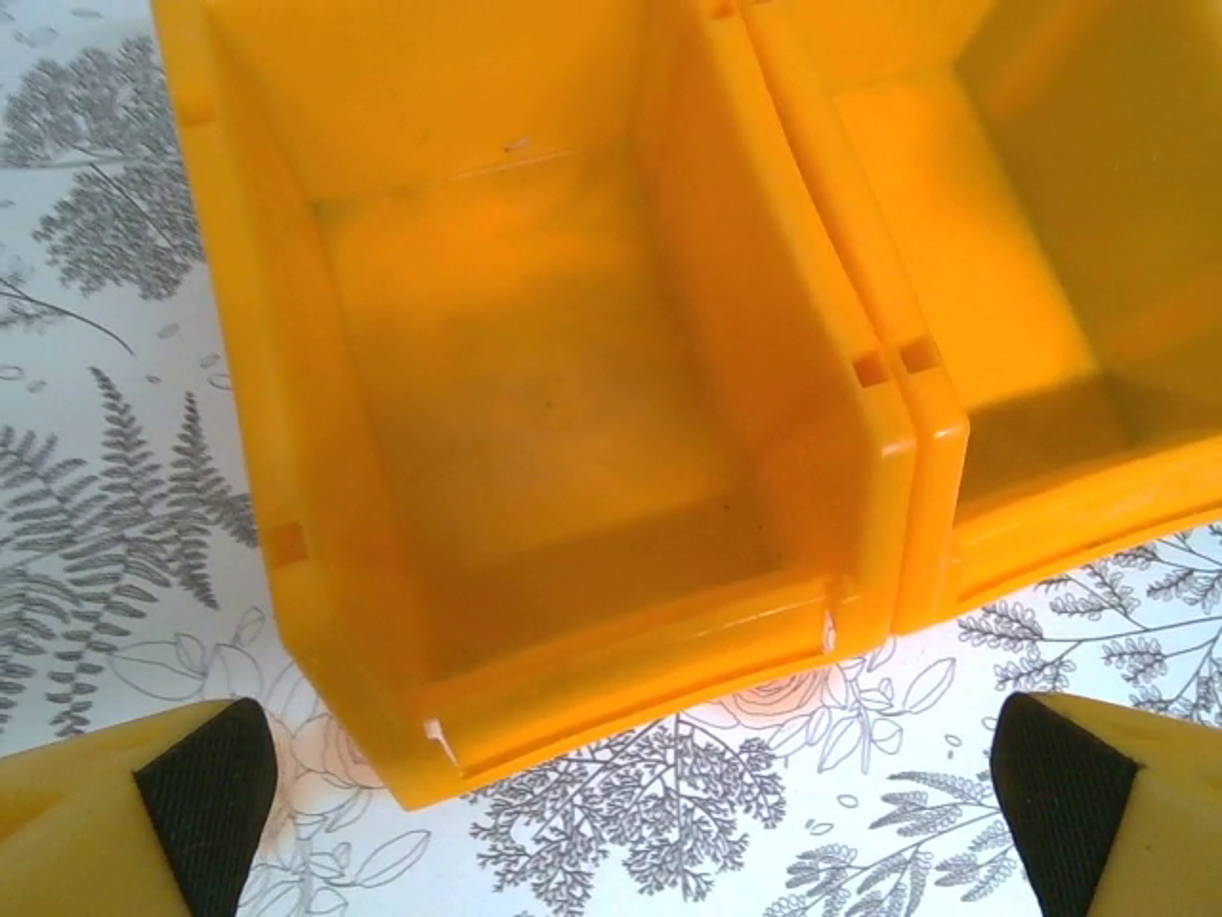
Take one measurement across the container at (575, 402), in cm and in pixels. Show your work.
True span ≈ 11.9 cm
Edge pixels: (241, 413), (855, 287)
Span in the image = √((855 − 241)² + (413 − 287)²) = 627 px
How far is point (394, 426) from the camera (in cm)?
21.1
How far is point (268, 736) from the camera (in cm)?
9.4
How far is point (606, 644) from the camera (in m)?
0.166
